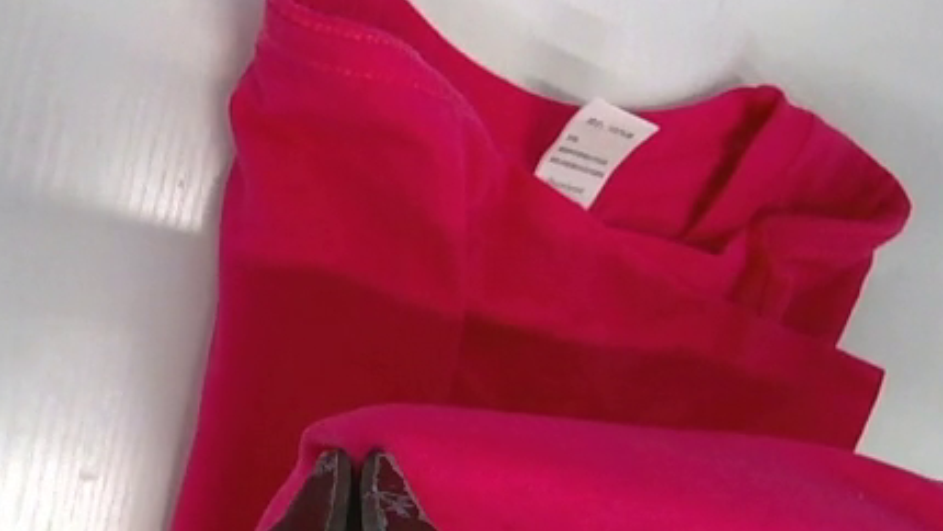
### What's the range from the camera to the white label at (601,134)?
The depth is 255 millimeters.

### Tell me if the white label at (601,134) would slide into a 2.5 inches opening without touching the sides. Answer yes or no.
yes

